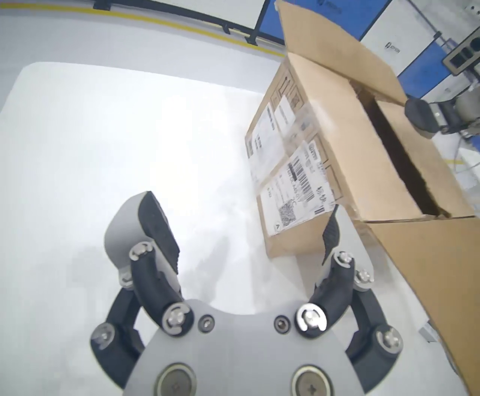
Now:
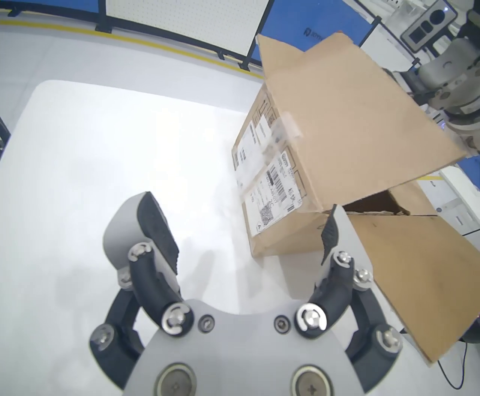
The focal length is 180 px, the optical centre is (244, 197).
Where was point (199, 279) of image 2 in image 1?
[210, 282]
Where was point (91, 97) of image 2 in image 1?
[85, 78]
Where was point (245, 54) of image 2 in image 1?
[252, 26]
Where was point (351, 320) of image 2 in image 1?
hidden
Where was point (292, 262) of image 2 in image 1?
[310, 260]
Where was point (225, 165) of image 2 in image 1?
[236, 153]
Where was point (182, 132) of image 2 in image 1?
[187, 115]
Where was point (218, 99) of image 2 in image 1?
[224, 78]
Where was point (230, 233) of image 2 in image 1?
[243, 229]
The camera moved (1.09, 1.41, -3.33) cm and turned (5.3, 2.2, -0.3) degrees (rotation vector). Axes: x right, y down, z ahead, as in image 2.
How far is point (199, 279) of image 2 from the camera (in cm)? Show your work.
Match in image 1: (210, 282)
Lens distortion: small
Corrected for the turn = (210, 282) rotated by (-5.3, -2.2, 0.3) degrees = (200, 304)
Parallax in y = 304 - 279 = 25 px
Pixels from centre = 304 - 197 = 107 px
Depth = (focal length * move down - pixels from centre * move ahead) / parallax = (180 * 1.41 - 107 * (-3.33)) / 25 = (253.8 - (-356.31)) / 25 = 610.11 / 25 = 24.4 cm
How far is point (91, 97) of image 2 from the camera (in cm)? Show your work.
Match in image 1: (85, 78)
Lens distortion: too large to triangulate
Depth by eye ~ 32.5 cm
